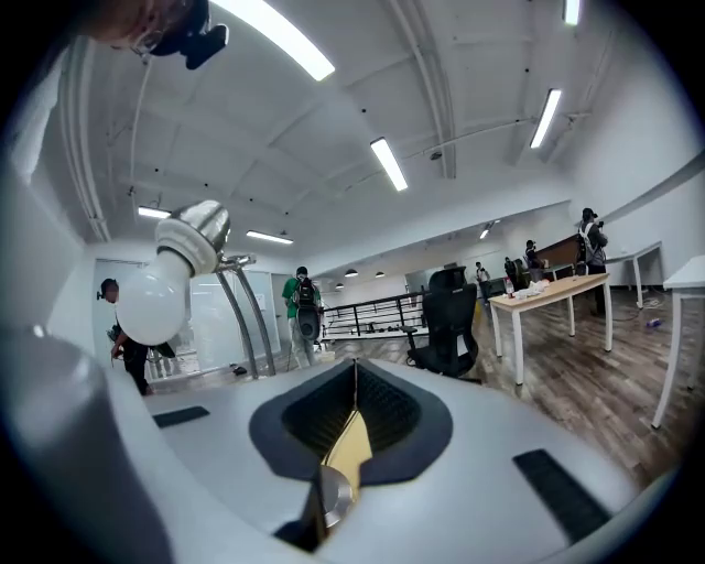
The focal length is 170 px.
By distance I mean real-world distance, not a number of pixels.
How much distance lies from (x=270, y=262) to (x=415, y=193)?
14.889ft

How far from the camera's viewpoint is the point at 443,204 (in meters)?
3.344

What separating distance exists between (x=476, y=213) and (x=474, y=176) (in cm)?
90.4

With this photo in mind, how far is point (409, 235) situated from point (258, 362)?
4.692m

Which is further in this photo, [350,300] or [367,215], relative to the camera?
[350,300]

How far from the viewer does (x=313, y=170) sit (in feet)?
9.800

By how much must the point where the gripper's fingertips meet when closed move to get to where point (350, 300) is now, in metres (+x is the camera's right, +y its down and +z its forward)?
(-0.135, 0.876, 6.479)

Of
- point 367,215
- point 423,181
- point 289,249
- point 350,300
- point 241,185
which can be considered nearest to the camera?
point 241,185

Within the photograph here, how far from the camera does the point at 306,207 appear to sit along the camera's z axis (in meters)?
4.196

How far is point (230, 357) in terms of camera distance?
318.5cm

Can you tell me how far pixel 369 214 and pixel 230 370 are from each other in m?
5.039

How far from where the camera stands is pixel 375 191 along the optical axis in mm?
3851

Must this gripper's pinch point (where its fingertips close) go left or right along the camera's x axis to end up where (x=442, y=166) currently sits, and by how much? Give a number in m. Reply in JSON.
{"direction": "right", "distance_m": 1.914}

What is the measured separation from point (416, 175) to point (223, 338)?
5852 millimetres

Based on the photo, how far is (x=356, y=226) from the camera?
4.498 metres

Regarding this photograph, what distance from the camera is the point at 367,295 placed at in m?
6.310

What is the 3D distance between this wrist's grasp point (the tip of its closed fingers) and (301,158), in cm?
354.2

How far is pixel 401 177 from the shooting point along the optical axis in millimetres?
2363

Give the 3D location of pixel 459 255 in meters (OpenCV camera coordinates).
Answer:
(3.663, -0.764, 5.177)

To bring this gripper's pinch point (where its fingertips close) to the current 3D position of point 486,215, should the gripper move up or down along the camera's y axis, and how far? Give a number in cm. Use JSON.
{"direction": "up", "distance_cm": 136.4}

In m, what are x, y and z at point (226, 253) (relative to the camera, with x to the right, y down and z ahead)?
(-3.360, -0.606, 3.708)

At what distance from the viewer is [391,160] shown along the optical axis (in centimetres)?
198.2

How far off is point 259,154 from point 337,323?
16.613 ft

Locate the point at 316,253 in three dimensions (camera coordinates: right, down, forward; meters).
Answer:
(-1.220, -0.749, 5.261)

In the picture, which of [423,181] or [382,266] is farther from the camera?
[382,266]

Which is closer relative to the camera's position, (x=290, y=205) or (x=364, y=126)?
(x=364, y=126)

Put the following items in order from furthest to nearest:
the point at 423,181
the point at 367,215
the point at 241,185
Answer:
the point at 367,215, the point at 423,181, the point at 241,185
